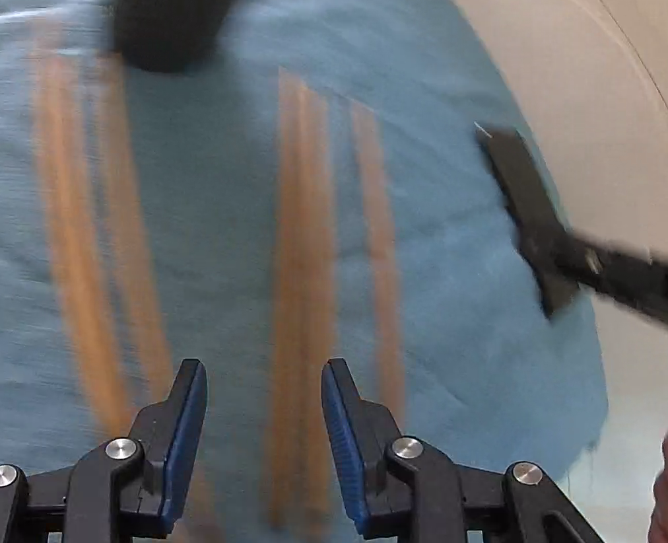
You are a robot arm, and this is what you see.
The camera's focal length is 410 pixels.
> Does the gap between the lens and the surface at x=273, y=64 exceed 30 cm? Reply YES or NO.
NO
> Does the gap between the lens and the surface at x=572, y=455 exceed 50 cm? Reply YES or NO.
NO
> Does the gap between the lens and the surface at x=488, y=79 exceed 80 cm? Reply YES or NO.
NO
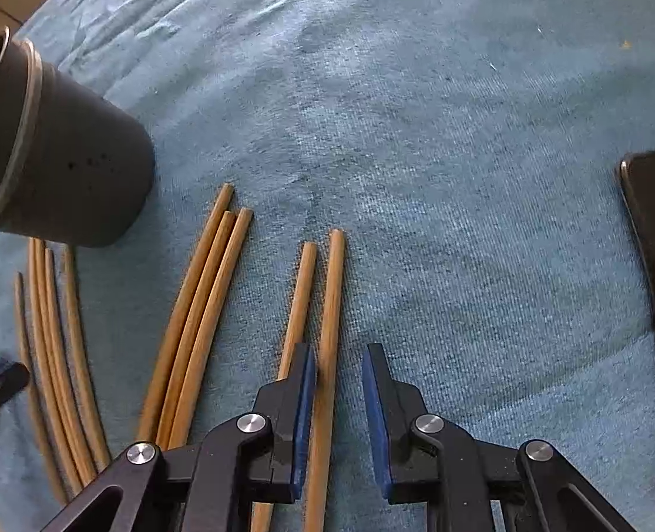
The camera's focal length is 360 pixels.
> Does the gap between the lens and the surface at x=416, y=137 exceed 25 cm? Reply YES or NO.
NO
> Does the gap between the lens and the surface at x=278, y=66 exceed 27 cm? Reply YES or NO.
NO
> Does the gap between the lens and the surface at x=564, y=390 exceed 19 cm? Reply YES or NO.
NO
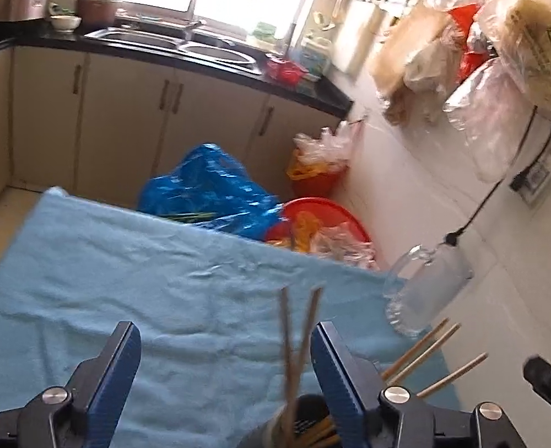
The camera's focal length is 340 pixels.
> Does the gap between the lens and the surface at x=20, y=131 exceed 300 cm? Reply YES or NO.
NO
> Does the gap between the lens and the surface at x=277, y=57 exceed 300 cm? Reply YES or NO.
NO
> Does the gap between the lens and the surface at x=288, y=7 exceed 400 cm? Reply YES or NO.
NO
